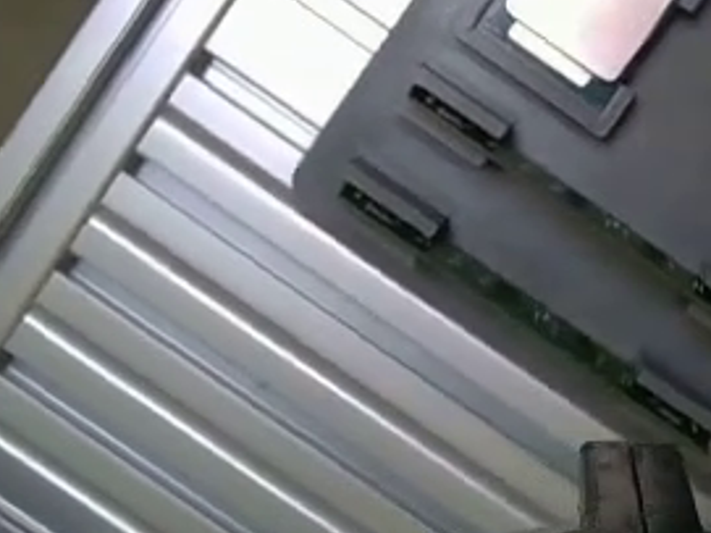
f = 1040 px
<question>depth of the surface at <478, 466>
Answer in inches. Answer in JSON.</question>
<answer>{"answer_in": 13.7}</answer>
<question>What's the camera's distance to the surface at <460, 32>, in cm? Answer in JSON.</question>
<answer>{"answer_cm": 31.2}</answer>
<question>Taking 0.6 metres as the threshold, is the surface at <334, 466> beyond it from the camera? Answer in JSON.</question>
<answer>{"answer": false}</answer>
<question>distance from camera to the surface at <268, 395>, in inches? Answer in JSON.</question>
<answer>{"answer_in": 14.2}</answer>
